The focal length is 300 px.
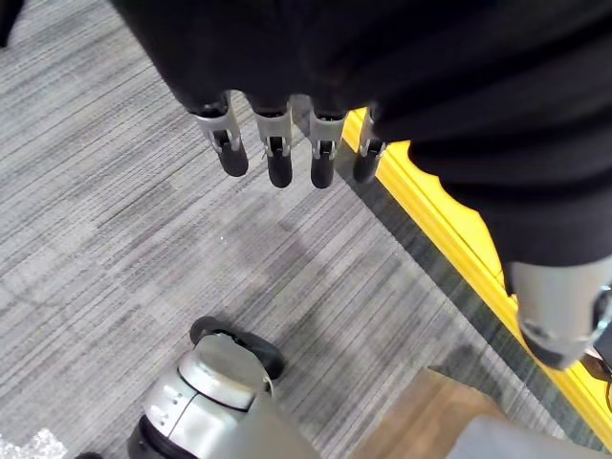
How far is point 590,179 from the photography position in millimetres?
57

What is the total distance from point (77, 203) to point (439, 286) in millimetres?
725

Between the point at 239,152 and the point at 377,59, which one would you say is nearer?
the point at 377,59

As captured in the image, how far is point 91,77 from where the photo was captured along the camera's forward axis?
21.40 inches

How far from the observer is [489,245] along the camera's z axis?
463mm

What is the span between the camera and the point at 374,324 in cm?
61.9

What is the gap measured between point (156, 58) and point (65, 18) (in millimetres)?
729

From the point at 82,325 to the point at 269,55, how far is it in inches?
23.30

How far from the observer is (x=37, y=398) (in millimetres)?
467

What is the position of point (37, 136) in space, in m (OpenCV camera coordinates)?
(-0.475, -0.190, 0.513)

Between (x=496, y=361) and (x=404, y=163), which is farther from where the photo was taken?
(x=496, y=361)

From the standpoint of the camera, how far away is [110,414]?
490 mm

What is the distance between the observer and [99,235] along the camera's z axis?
51.8 cm

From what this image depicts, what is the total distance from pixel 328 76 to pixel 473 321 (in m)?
0.739

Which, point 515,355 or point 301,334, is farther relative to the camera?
point 515,355

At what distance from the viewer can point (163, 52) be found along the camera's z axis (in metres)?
0.072

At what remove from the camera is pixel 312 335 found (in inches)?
23.06

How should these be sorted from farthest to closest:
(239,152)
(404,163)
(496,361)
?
(496,361)
(404,163)
(239,152)

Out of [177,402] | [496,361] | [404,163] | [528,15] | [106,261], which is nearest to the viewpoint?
[528,15]

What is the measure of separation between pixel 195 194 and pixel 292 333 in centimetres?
32.3

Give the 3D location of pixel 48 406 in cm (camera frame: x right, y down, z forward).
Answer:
(-42.0, 25.6, 46.9)

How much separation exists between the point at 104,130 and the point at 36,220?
0.192m

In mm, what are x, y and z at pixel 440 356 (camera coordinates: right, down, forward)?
(277, 238, 645)
